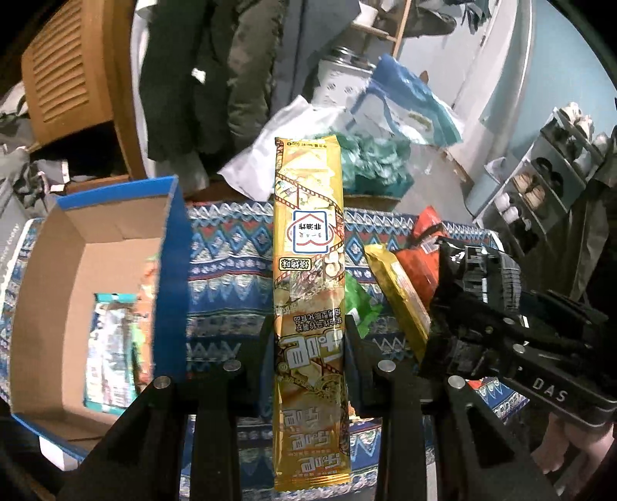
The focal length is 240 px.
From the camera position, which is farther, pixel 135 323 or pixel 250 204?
pixel 250 204

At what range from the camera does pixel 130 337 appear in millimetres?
207

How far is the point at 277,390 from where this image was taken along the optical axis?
0.311 feet

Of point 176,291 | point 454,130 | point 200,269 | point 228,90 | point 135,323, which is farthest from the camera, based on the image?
point 228,90

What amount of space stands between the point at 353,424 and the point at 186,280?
27.1 centimetres

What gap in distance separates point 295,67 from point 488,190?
1203 mm

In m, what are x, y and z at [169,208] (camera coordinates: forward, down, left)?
(0.206, -0.052, 0.138)

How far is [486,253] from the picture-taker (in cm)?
13.0

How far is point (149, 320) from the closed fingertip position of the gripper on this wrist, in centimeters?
16.0

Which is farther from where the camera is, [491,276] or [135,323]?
[135,323]

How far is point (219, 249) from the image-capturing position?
309 millimetres

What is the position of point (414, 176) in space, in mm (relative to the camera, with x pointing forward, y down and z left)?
(499, -198, -256)

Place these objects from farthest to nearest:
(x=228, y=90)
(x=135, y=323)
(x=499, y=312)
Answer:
(x=228, y=90) > (x=135, y=323) > (x=499, y=312)

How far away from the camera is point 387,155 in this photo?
1.440 feet

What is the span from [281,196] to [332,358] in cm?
8.5

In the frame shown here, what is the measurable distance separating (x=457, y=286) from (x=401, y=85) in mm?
404

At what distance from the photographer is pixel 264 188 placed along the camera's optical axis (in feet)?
1.487

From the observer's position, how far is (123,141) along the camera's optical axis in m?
0.470

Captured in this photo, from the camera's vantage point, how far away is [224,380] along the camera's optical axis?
6.8cm

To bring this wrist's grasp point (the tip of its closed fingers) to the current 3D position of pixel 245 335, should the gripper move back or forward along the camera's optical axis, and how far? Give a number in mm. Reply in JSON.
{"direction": "forward", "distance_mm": 118}

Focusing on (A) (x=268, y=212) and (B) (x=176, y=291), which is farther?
(A) (x=268, y=212)

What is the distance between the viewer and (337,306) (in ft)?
0.348

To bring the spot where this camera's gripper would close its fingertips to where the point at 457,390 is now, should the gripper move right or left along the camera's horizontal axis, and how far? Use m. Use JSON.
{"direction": "right", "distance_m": 0.050}

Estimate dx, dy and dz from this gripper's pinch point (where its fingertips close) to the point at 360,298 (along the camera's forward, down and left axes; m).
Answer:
(0.148, 0.013, -0.065)

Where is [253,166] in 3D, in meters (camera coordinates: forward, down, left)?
(0.446, -0.189, 0.109)

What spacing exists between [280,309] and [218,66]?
0.515 m

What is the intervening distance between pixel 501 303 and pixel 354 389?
0.393 ft
